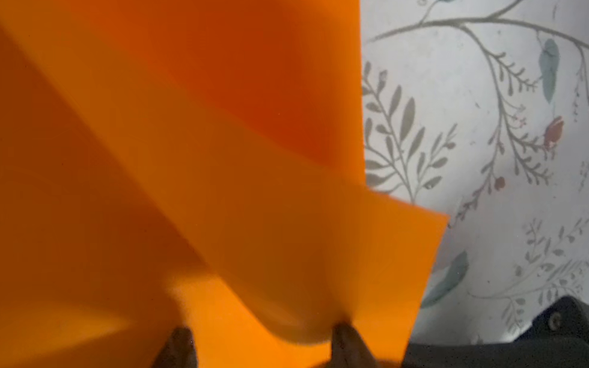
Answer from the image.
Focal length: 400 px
(1) how far away is pixel (362,128) from the camera in this shot
A) 0.06 meters B) 0.04 meters C) 0.11 meters
Solution: C
(2) From where the camera stands, is pixel (203,22) or pixel (331,119) closer?
A) pixel (331,119) B) pixel (203,22)
Solution: B
(3) How far is it from pixel (203,22) over to pixel (479,122)?
A) 0.10 meters B) 0.20 meters C) 0.05 meters
Solution: A
(4) Could you tell me how far apart pixel (331,119) and pixel (349,346) really are?
A) 0.02 meters B) 0.05 meters C) 0.01 meters D) 0.03 meters
Solution: B
(5) I need to know if pixel (454,240) is closer than 0.3 meters to the camera.
A) Yes B) No
Solution: A
